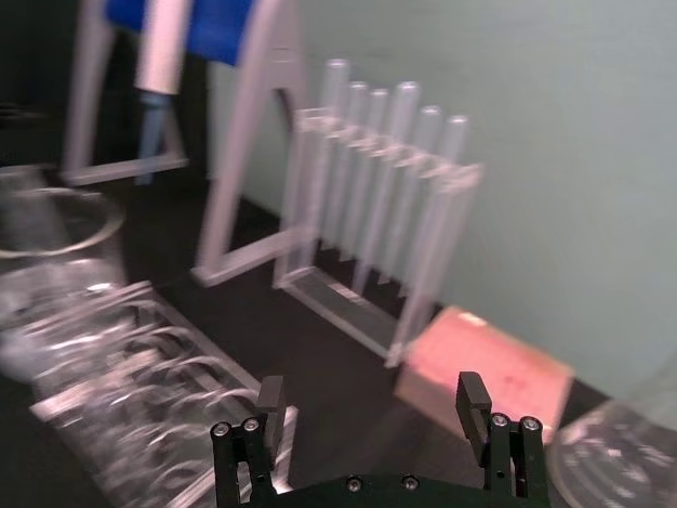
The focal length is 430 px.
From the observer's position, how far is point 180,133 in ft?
3.25

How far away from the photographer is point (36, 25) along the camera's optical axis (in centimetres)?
72.9

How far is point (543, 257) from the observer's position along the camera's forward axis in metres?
0.71

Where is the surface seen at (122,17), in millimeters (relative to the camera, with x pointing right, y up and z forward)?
(-242, 265, 475)

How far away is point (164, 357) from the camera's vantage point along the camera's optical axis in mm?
346

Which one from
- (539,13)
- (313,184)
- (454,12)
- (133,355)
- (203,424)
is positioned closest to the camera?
(203,424)

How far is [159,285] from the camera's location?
0.43 meters

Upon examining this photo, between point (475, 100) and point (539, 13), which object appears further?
point (475, 100)

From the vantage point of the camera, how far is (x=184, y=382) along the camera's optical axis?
13.05 inches

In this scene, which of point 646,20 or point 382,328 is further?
point 646,20

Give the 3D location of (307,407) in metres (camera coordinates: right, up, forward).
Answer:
(-0.024, -0.121, 0.335)

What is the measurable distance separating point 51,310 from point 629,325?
764mm

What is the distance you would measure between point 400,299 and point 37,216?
0.35 m

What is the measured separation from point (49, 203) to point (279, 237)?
0.25m

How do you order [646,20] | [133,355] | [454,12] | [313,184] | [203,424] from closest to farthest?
[203,424], [133,355], [313,184], [646,20], [454,12]

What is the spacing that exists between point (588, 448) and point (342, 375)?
0.19 metres

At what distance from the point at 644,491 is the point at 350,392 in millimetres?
206

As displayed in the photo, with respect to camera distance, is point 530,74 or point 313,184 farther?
point 530,74

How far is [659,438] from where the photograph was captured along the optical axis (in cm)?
26.4

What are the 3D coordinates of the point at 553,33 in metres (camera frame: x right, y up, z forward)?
(0.296, 0.304, 0.583)

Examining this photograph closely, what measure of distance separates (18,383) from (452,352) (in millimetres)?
327

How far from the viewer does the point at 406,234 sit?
0.85m

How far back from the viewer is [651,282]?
626 millimetres
